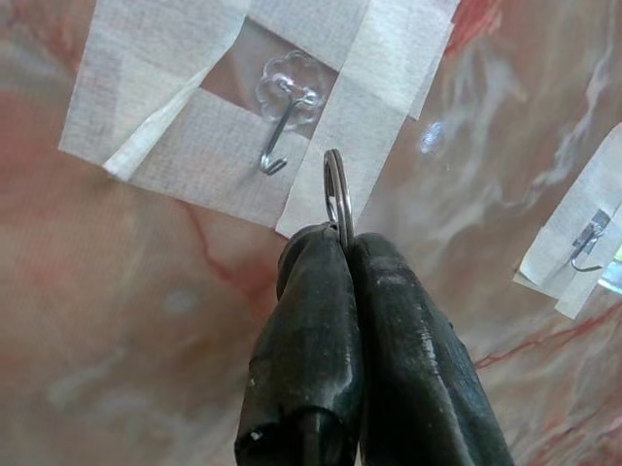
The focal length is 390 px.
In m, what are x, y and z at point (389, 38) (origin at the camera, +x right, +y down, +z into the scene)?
(0.027, -0.061, 0.130)

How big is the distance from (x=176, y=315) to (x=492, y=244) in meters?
0.16

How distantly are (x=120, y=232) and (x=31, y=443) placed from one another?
90mm

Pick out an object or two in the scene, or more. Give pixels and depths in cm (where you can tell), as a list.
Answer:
- small metal hook [281,131]: 12.9 cm
- thin metal key ring [337,189]

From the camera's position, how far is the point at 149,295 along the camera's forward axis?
13.5cm

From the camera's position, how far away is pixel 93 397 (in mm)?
144

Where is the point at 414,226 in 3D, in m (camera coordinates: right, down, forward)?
(0.047, 0.002, 0.175)

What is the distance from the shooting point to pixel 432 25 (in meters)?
0.14

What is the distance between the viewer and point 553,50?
16.5 cm

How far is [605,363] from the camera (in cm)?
35.3

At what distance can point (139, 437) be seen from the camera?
0.532ft

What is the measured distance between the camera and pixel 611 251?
247mm

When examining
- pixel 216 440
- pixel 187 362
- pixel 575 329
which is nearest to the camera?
pixel 187 362

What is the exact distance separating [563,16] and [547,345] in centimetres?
21.9

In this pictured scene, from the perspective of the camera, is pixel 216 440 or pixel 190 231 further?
pixel 216 440

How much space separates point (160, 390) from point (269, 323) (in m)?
0.12

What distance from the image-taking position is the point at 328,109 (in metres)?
0.13

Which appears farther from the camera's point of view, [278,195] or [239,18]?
[278,195]
